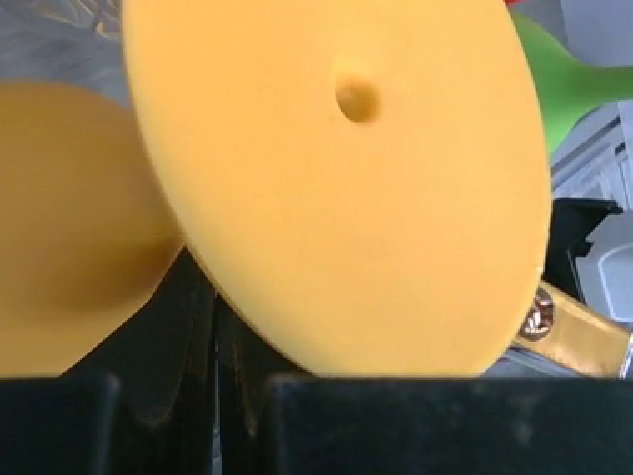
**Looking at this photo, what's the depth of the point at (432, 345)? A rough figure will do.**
4 in

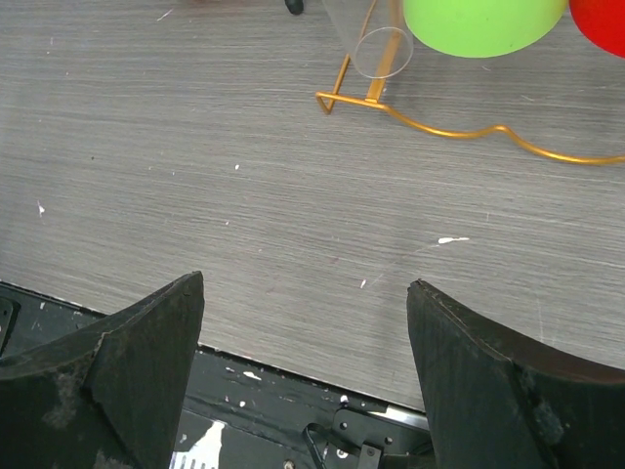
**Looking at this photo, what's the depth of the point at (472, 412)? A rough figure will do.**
3 in

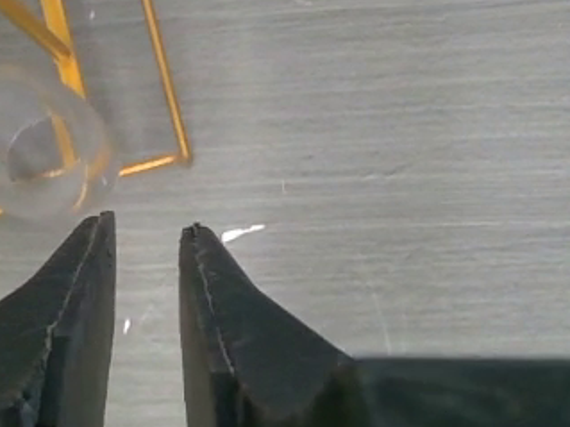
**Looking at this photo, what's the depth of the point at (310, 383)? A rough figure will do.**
3 in

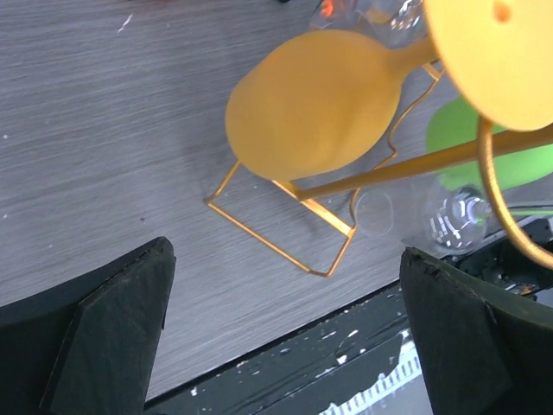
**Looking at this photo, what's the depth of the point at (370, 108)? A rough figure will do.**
7 in

